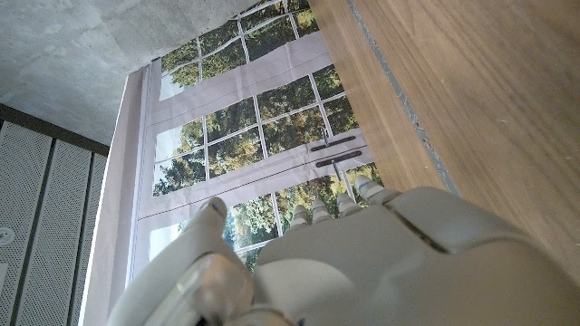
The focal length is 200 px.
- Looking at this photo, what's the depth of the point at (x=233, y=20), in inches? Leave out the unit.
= 34.5
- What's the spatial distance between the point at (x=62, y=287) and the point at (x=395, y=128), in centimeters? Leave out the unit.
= 162.1
